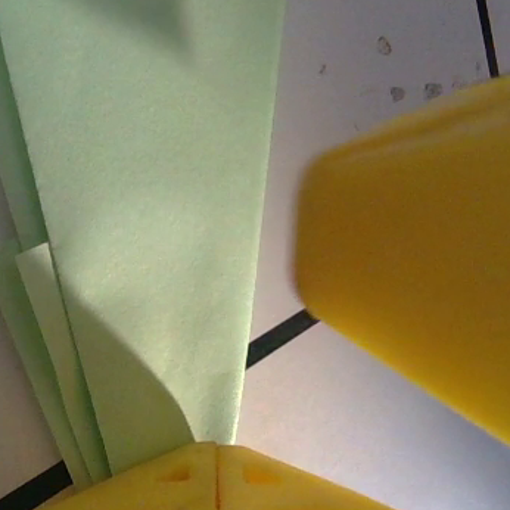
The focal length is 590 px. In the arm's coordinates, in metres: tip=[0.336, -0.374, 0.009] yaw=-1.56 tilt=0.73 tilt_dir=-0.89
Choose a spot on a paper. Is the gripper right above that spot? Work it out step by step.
Paper: pixel (139, 16)
Where the gripper would land: (202, 472)
Gap right in the image ≈ -0.013 m
Gap up in the image ≈ 0.070 m
Image right, in the arm's axes = (cos(yaw), sin(yaw)) = (cos(-1.56), sin(-1.56)) = (0.011, -1.000)
Image up, in the arm's axes = (-sin(yaw), cos(yaw)) = (1.000, 0.011)
Move = gap right × image right + gap up × image up = -0.013 × (0.011, -1.000) + 0.070 × (1.000, 0.011) = (0.070, 0.014) m
New position = tip + move = (0.336, -0.374) + (0.070, 0.014) = (0.406, -0.360) m
Length of the move = √(0.070² + 0.014²) = 0.071 m
Lined up (within 0.02 m)? 0.071 ≥ 0.02, so no
